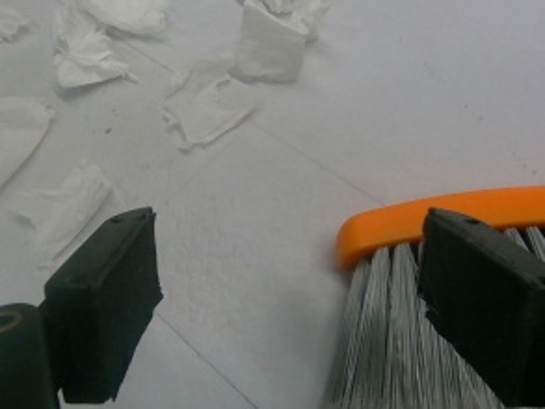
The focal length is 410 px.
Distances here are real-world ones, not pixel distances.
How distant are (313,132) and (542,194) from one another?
0.303 feet

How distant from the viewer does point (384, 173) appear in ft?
0.584

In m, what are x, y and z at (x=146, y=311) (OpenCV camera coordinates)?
(-0.028, 0.023, 0.087)

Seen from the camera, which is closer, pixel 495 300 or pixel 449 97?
pixel 495 300

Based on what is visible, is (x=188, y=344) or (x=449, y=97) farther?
(x=449, y=97)

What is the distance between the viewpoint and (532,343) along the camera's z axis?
0.221ft

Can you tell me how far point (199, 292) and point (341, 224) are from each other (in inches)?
2.45

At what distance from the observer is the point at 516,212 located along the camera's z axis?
0.147 metres

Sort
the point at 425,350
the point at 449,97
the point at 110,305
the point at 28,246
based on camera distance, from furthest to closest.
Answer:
the point at 449,97
the point at 28,246
the point at 425,350
the point at 110,305

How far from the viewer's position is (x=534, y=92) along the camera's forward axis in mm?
205

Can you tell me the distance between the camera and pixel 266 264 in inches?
6.10

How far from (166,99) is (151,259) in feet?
0.412

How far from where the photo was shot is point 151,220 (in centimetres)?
9.3

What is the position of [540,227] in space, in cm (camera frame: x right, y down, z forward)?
(9.5, 0.8, 14.7)

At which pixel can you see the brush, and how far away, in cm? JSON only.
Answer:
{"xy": [508, 207], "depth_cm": 14.7}

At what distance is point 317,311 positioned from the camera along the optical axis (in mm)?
146

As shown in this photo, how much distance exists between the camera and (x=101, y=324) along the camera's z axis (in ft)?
0.217
